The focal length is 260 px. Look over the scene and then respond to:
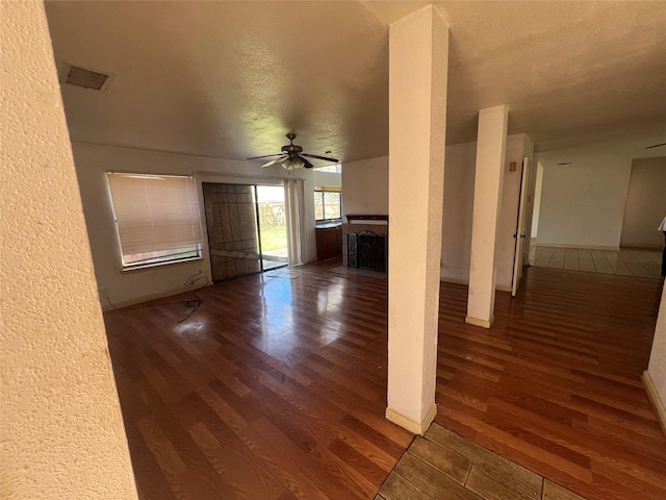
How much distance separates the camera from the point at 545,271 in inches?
199

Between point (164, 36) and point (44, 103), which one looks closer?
point (44, 103)

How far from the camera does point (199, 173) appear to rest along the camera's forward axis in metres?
4.50

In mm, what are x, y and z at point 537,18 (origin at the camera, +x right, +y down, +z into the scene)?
(1045, -1183, 1342)

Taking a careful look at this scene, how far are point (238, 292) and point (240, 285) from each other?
0.37m

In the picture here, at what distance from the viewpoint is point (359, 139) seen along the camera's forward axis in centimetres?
371

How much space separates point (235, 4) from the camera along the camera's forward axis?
1.23 meters

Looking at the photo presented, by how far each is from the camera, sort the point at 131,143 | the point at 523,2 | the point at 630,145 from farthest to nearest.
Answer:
the point at 630,145
the point at 131,143
the point at 523,2

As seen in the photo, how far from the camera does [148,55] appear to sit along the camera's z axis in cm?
158

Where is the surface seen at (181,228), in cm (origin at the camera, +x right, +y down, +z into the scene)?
(-257, -36, 446)

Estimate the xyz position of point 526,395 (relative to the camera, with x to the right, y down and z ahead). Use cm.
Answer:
(139, 104, 189)

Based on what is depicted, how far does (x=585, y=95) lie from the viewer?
2.30 m

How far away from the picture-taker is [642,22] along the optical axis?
140cm

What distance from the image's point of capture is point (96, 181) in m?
3.57

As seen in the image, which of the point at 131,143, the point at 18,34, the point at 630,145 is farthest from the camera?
the point at 630,145

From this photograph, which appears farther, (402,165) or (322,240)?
(322,240)

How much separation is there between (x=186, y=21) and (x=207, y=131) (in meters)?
1.98

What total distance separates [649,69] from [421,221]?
86.3 inches

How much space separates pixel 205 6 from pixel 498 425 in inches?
110

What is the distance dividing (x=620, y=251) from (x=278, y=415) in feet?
29.6

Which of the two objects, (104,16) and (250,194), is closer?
(104,16)

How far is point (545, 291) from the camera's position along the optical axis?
3.97m

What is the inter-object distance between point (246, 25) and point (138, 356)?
2.90 m
